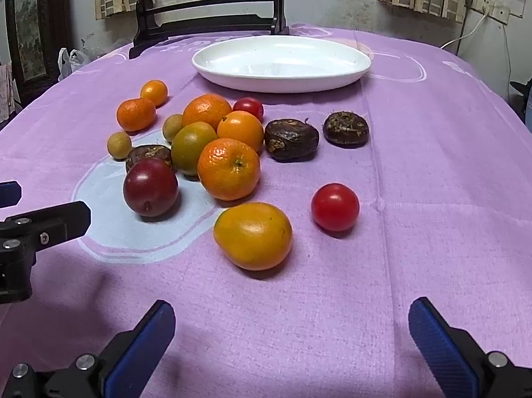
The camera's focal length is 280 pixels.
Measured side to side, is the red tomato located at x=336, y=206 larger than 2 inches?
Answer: No
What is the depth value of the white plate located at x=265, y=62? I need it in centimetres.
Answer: Roughly 39.1 centimetres from the viewpoint.
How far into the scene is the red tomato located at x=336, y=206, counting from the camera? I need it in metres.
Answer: That's 0.161 metres.
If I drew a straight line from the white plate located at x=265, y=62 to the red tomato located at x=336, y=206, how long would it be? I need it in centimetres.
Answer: approx 34.1 centimetres
